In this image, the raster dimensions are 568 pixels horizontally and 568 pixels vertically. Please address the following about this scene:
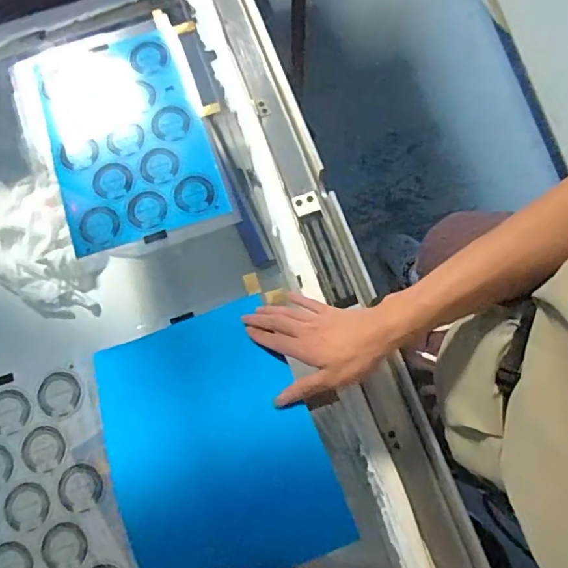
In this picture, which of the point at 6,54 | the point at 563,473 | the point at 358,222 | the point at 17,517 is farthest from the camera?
the point at 358,222

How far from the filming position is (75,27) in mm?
746

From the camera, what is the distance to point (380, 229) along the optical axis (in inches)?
60.78

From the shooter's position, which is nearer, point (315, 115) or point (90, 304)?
point (90, 304)

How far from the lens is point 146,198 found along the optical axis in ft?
2.236

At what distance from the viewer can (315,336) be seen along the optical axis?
540 mm

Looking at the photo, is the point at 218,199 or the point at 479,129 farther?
the point at 479,129

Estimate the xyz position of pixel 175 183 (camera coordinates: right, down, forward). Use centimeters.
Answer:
(-14.4, -13.5, 68.7)

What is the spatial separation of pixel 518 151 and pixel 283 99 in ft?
3.696

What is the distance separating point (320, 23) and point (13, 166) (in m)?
1.091

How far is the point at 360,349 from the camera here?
0.501 m

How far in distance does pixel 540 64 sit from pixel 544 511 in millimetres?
1699

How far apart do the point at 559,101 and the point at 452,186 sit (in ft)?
1.541

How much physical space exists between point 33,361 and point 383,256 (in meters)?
0.982

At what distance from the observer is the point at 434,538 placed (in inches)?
23.09

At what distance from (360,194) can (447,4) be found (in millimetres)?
744

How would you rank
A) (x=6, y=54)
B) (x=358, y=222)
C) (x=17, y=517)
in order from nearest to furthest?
(x=17, y=517)
(x=6, y=54)
(x=358, y=222)

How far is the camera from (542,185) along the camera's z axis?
153.7cm

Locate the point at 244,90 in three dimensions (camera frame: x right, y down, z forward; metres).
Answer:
(-0.054, -0.270, 0.717)

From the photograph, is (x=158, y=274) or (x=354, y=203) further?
(x=354, y=203)

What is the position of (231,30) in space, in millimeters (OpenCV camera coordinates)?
(-76, -368, 749)

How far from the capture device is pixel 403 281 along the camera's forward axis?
1.450 m

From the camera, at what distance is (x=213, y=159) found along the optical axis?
0.693 m
